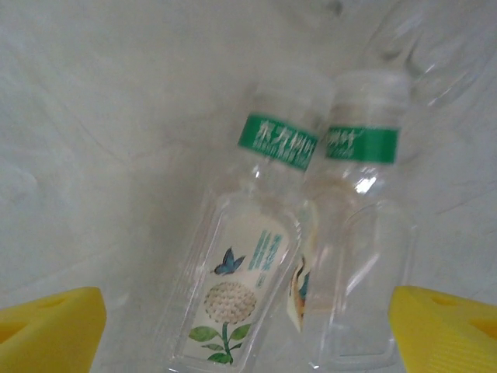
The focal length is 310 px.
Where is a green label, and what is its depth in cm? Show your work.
Position in the image: (272, 137)
Endpoints: (244, 127), (312, 153)
Size in the image = √((312 − 244)² + (153 − 127)²) = 73 px
Actual size ≈ 3.7 cm
Distance = focal length × actual size ÷ size in the image = 310 × 3.7 ÷ 73 = 15.7 cm
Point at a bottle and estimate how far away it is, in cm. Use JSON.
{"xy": [256, 221], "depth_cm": 13.9}
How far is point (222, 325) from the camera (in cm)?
14.4
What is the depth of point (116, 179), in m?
0.181
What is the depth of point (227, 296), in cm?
14.2
